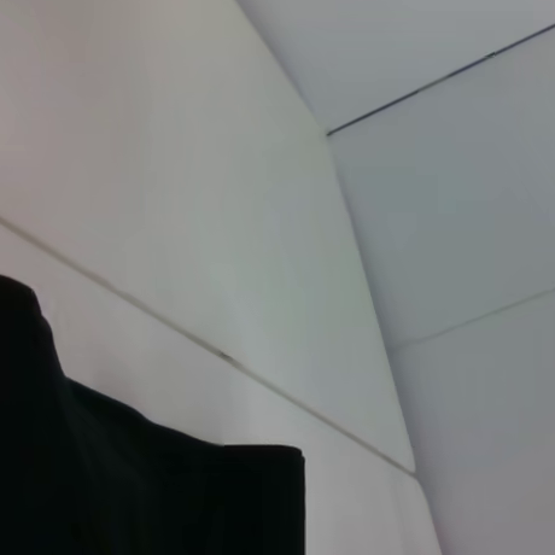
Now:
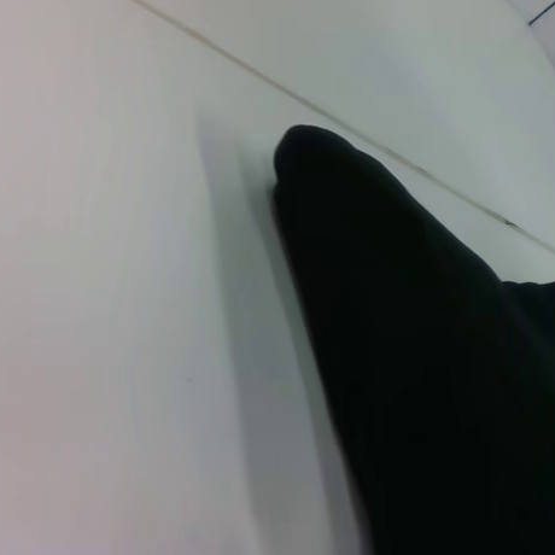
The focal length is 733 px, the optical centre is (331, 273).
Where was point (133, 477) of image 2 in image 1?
out of view
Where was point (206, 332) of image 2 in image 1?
out of view
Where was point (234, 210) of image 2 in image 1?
out of view
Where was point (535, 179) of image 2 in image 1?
[275, 305]
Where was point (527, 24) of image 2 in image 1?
[325, 134]
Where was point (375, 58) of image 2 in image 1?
[118, 168]
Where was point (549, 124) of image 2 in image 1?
[313, 243]
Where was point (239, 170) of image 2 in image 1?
out of view
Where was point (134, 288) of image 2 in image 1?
out of view
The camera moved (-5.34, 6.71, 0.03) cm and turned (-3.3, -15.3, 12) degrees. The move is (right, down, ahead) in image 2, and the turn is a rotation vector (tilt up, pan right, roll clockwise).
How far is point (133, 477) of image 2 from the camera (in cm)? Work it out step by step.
Same point in image 1: out of view, so can't triangulate
Depth ≈ 18.4 cm
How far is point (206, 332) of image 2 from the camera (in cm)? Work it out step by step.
Same point in image 1: out of view, so can't triangulate
Depth ≈ 23.3 cm
